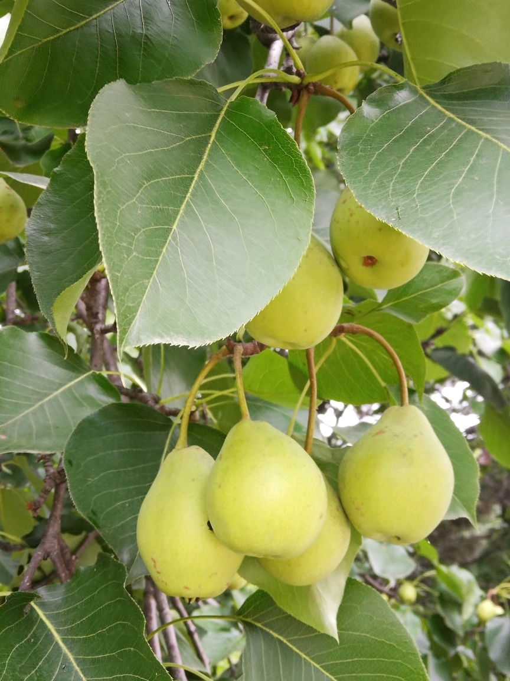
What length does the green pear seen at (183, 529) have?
5.0 centimeters.

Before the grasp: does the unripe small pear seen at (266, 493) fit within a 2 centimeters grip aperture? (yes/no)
No.

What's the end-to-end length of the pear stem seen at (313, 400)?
4.2 centimeters.

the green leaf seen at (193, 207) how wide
6.5 centimeters.

